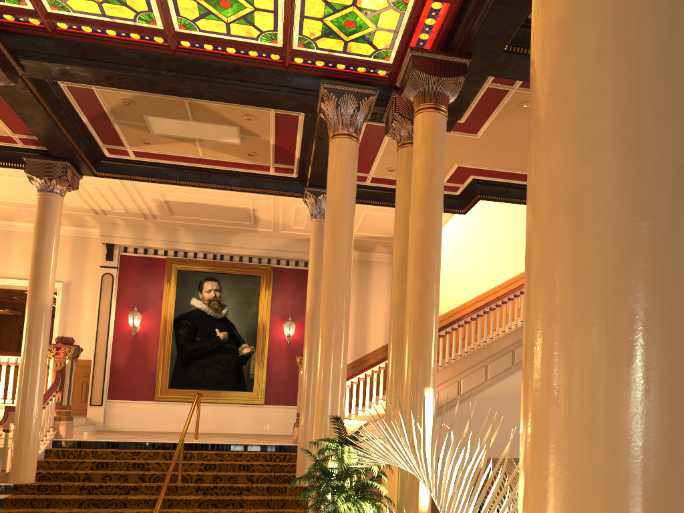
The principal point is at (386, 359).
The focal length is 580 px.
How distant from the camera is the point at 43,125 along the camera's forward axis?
25.9 ft

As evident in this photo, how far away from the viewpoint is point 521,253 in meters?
16.1

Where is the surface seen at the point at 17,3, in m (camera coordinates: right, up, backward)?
(-3.80, 3.61, -5.88)

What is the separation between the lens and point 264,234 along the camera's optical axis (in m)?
13.9

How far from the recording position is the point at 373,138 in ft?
28.2

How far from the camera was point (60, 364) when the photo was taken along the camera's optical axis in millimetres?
10053

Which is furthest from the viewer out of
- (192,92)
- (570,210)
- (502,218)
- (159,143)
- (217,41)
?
(502,218)

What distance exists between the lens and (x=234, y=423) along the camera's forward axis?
14.0 metres

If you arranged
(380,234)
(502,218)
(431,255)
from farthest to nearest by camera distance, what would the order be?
1. (502,218)
2. (380,234)
3. (431,255)

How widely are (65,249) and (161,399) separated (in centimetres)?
430

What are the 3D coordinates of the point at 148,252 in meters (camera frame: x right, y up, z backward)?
(-5.80, 2.60, -14.00)

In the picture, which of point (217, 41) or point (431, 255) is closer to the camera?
point (431, 255)

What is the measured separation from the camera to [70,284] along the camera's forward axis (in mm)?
13789

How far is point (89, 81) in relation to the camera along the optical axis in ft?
22.2

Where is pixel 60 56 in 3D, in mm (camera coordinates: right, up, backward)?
(-3654, 3345, -6401)

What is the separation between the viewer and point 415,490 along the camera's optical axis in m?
5.72

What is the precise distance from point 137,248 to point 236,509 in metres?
8.09

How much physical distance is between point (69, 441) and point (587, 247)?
10614 mm

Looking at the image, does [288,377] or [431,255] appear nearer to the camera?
[431,255]

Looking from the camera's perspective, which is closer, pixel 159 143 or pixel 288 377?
pixel 159 143

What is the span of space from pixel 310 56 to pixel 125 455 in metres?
6.86

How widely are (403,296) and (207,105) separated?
3.92 metres

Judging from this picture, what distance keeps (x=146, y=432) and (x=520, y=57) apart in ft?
35.8
